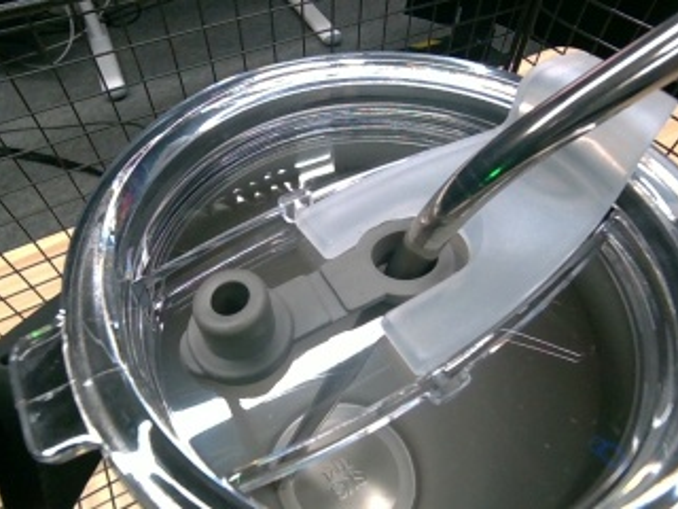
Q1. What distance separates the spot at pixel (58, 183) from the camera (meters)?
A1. 1.212

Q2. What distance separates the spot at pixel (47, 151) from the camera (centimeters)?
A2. 127.3

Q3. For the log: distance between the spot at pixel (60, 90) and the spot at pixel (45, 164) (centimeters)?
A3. 35.8

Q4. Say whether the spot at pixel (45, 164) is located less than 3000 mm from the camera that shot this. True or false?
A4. true

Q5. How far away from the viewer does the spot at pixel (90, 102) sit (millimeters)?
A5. 1427

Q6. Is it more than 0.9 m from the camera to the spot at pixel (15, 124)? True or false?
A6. true

